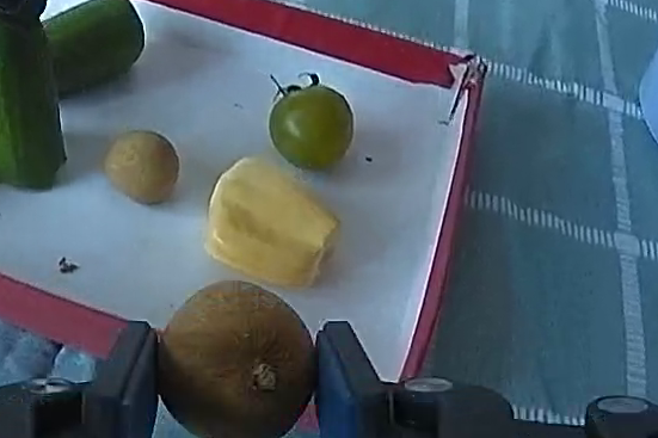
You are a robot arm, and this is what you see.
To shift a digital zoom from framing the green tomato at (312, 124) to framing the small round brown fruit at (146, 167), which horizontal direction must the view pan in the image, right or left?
left
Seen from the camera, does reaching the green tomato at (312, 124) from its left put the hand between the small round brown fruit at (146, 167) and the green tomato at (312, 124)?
yes
